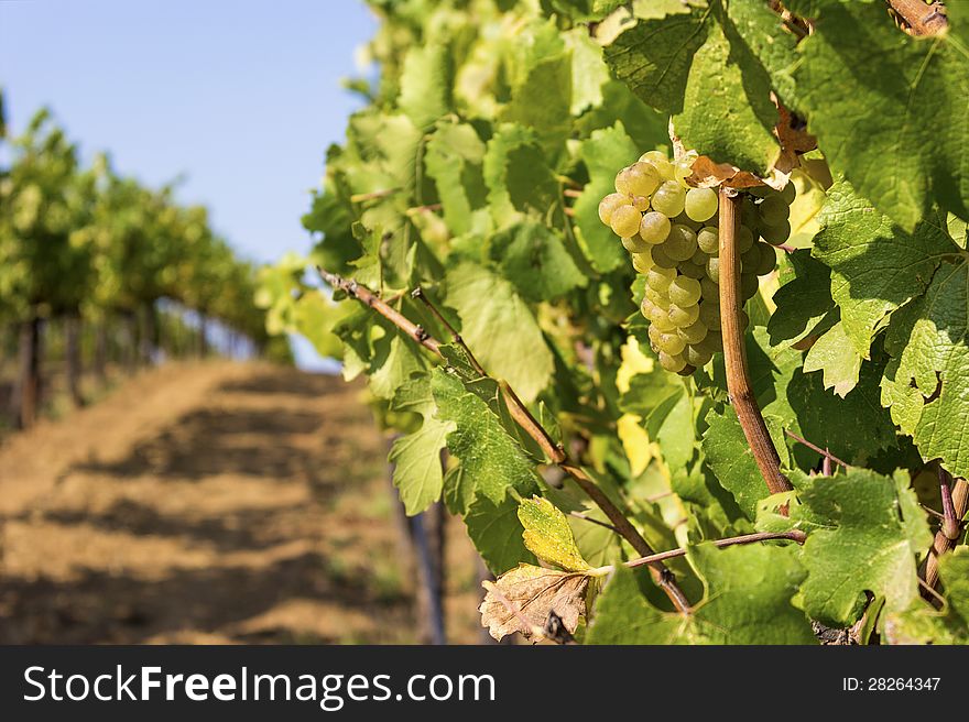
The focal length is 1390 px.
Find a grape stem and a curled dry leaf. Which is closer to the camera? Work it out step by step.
Grape stem: at (525, 426), depth ≈ 104.3 cm
Curled dry leaf: at (747, 178), depth ≈ 82.8 cm
Comparison: 82.8 < 104.3
Closer: curled dry leaf
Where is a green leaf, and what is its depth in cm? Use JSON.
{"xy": [721, 603], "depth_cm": 80.6}
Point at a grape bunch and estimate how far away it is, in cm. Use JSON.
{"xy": [689, 252], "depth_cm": 87.5}
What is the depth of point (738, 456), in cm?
98.4
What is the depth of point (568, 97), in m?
1.291
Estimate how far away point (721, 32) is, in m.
0.786
